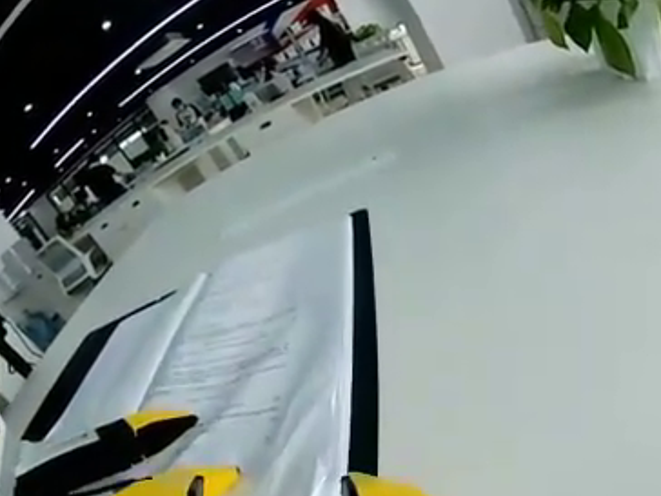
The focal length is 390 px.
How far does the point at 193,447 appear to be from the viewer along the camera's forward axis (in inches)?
8.00

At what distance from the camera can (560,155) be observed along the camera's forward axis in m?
0.324

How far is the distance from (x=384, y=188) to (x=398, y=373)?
0.271 m

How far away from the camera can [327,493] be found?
0.146 metres

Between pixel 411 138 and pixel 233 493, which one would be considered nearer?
pixel 233 493

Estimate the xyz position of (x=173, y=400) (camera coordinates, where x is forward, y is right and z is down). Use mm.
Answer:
(254, -117, 114)

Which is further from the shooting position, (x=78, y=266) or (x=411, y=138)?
(x=78, y=266)

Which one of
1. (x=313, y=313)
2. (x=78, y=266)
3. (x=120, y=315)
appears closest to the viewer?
(x=313, y=313)

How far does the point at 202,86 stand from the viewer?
5497 millimetres

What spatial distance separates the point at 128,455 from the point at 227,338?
130 mm

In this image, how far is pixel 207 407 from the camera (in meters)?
0.231

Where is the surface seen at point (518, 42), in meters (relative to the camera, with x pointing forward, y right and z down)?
(2.276, 1.419, -1.536)

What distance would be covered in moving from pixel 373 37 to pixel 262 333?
16.674ft

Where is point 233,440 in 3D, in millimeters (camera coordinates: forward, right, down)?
(194, -53, 109)

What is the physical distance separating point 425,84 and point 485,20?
2.039 metres

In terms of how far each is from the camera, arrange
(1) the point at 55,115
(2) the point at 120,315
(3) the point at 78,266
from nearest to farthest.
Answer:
1. (2) the point at 120,315
2. (3) the point at 78,266
3. (1) the point at 55,115

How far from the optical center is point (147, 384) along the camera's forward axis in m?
0.292

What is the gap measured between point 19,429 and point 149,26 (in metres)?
5.432

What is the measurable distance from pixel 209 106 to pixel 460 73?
5.501 meters

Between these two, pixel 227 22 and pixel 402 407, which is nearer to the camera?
pixel 402 407

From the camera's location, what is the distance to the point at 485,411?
0.160 metres

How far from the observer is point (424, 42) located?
2.498 m

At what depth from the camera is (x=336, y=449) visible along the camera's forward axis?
167 mm
